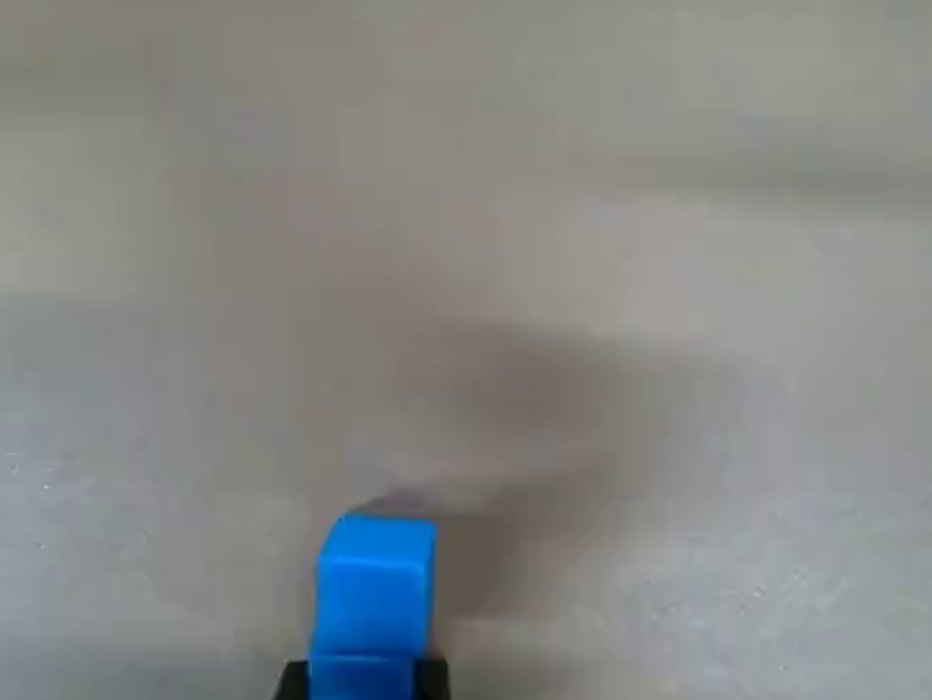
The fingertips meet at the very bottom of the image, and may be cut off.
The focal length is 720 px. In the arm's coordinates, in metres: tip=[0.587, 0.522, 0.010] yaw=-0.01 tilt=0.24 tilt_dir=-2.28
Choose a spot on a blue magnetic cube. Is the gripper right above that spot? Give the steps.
Blue magnetic cube: at (375, 569)
Spot straight below the gripper: (371, 691)
Offset right in the image ~ 0.006 m
Offset up in the image ~ 0.039 m
Image right, in the arm's axes = (cos(yaw), sin(yaw)) = (cos(-0.01), sin(-0.01)) = (1.000, -0.010)
Image up, in the arm's axes = (-sin(yaw), cos(yaw)) = (0.010, 1.000)
Move = offset right * image right + offset up * image up = 0.006 * (1.000, -0.010) + 0.039 * (0.010, 1.000) = (0.006, 0.039) m
Target = tip + move = (0.587, 0.522) + (0.006, 0.039) = (0.593, 0.561) m
Distance to move = sqrt(0.006**2 + 0.039**2) = 0.039 m
Lined up (within 0.02 m)? 0.039 >= 0.02, so no
